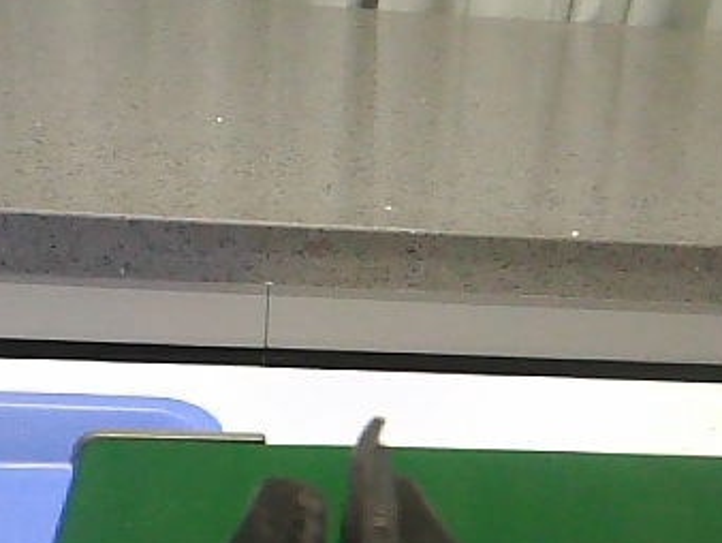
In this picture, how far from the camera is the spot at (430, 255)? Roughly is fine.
~0.61 m

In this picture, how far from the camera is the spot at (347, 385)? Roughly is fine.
~0.63 m

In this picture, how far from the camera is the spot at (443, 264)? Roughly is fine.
~0.61 m

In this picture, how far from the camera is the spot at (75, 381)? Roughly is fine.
~0.60 m

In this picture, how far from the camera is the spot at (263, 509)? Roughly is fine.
~0.11 m

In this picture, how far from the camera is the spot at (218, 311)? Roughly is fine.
~0.63 m

